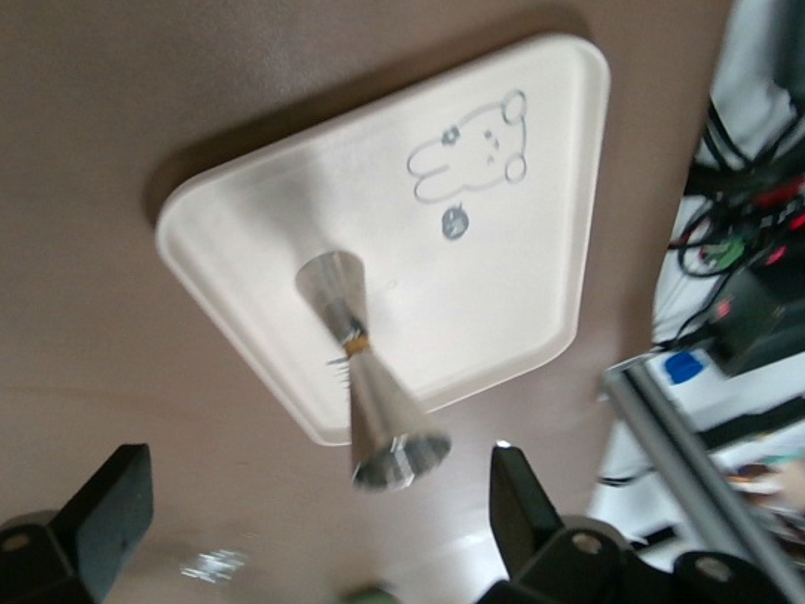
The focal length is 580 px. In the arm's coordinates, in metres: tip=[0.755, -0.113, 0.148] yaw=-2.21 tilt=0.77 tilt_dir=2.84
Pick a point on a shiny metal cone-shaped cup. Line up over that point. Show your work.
Shiny metal cone-shaped cup: at (400, 442)
Spot straight below the gripper: (233, 185)
Offset right in the image ~ 0.035 m
Offset up in the image ~ -0.046 m
Image right, in the arm's axes = (cos(yaw), sin(yaw)) = (cos(-2.21), sin(-2.21)) = (-0.597, -0.803)
Image up, in the arm's axes = (-sin(yaw), cos(yaw)) = (0.803, -0.597)
Move = offset right * image right + offset up * image up = 0.035 * (-0.597, -0.803) + (-0.046) * (0.803, -0.597) = (-0.058, -0.001) m
New position = tip + move = (0.755, -0.113) + (-0.058, -0.001) = (0.697, -0.114) m
Length of the move = sqrt((-0.058)**2 + (-0.001)**2) = 0.058 m
Lined up to begin with (within 0.02 m)? 0.058 >= 0.02, so no
